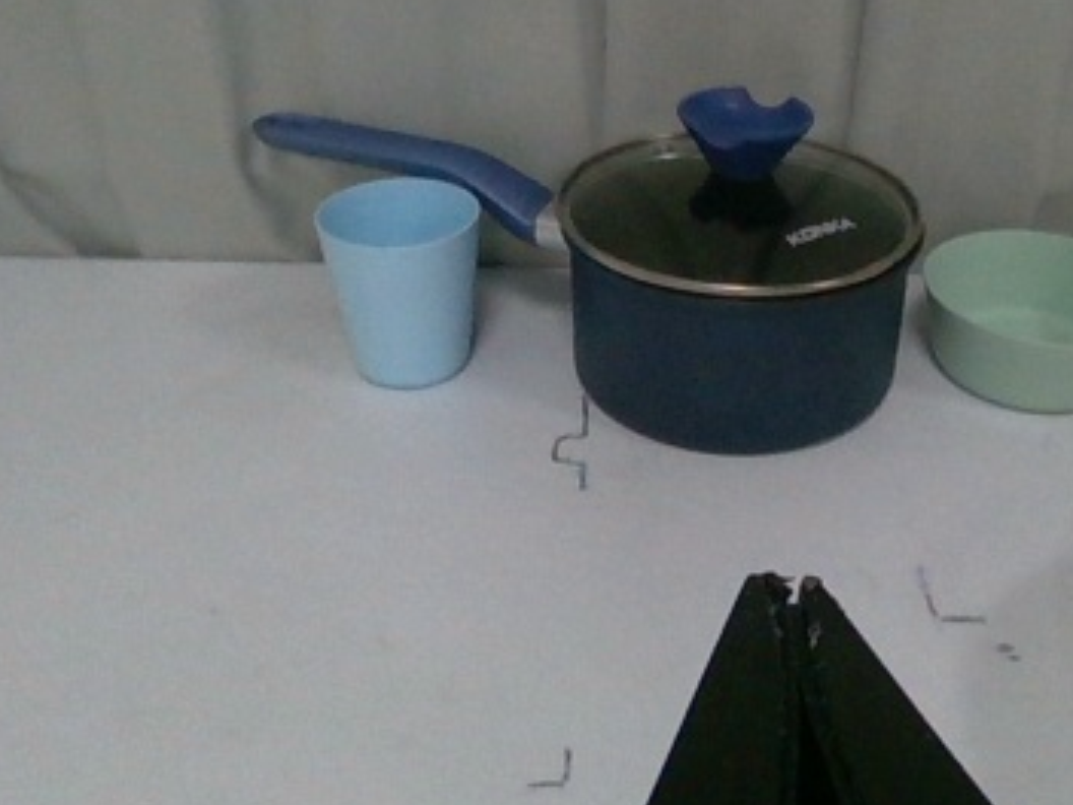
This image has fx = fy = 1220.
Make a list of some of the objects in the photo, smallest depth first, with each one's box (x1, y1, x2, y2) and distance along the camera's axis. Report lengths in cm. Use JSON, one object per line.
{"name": "light blue cup", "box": [314, 177, 479, 387], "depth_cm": 54.4}
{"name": "dark blue saucepan", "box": [253, 88, 924, 454], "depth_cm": 54.6}

